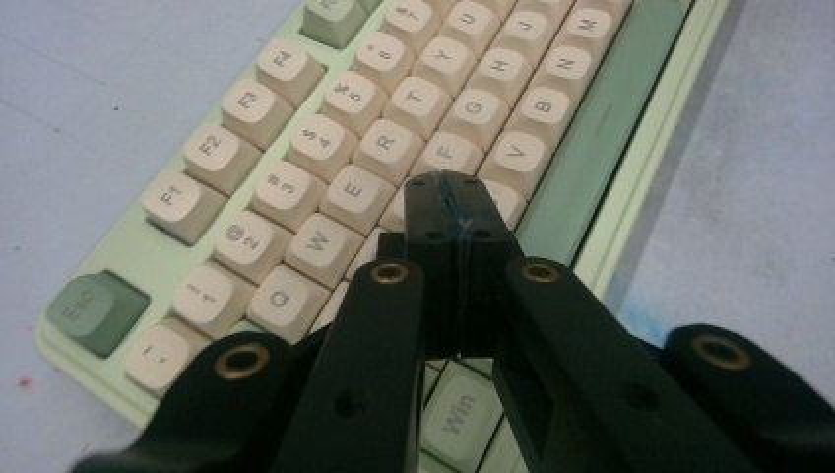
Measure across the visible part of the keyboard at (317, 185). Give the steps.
Real span ≈ 20.0 cm
Edges: (97, 249), (693, 78)
Apparent span = √((693 − 97)² + (249 − 78)²) = 620 px
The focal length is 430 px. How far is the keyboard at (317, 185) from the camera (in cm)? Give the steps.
Depth = focal length × real span ÷ apparent span = 430 × 20.0 ÷ 620 = 13.9 cm
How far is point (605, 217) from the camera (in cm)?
12.5
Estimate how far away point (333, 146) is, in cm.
13.1
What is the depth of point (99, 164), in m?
0.18
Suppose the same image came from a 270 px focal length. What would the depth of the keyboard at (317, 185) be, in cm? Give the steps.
Depth = focal length × real span ÷ apparent span = 270 × 20.0 ÷ 620 = 8.7 cm
